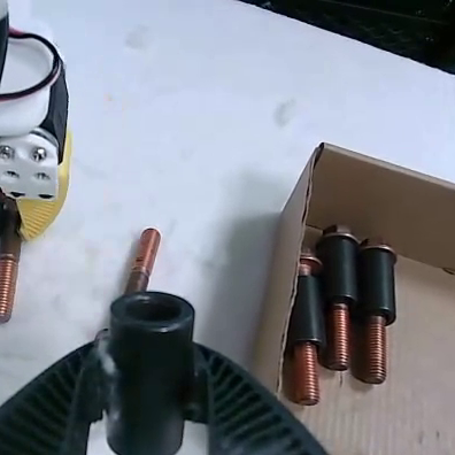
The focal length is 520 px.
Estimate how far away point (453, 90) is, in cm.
37.7
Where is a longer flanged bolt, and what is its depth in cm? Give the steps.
Pixel: (377, 257)
Edges: (361, 310), (395, 312)
Apparent span = √((395 − 361)² + (312 − 310)²) = 34 px
Actual span ≈ 1.5 cm
Depth = focal length × actual span ÷ apparent span = 520 × 1.5 ÷ 34 = 22.9 cm
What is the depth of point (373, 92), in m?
0.359
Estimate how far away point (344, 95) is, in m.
0.352
